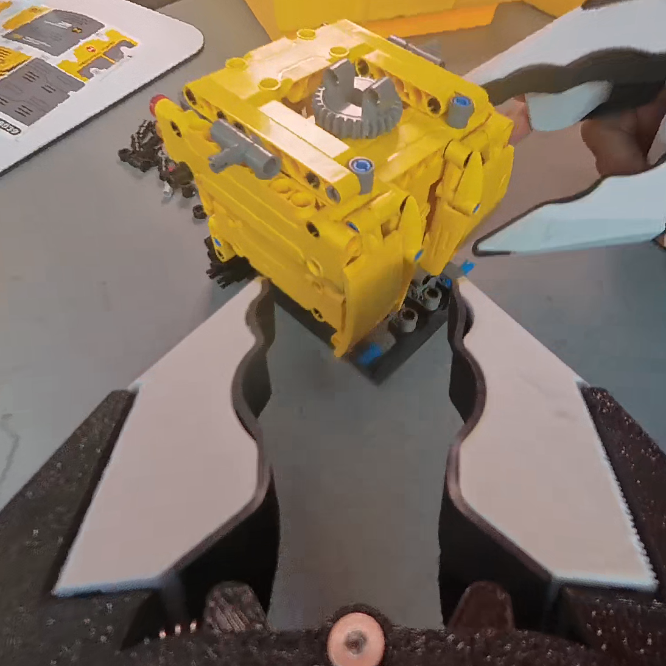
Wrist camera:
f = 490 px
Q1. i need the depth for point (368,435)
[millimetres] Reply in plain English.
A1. Point (368,435) appears at a camera distance of 205 millimetres.

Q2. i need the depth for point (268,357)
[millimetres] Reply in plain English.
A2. Point (268,357) appears at a camera distance of 226 millimetres.

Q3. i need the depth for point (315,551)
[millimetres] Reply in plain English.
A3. Point (315,551) appears at a camera distance of 180 millimetres.

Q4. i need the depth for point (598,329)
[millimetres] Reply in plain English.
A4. Point (598,329) appears at a camera distance of 234 millimetres.

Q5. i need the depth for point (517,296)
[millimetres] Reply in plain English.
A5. Point (517,296) appears at a camera distance of 246 millimetres.

